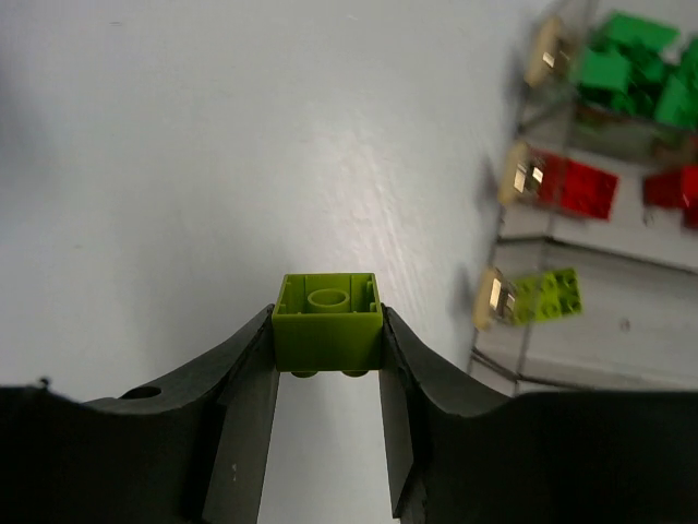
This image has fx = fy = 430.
the yellow-green brick near (327, 320) real width - 3.2 cm
Distance (the matching brick near (551, 293), the yellow-green brick near (327, 320)) - 21.3 cm
the matching brick near (551, 293) vs the yellow-green brick near (327, 320) farther - the matching brick
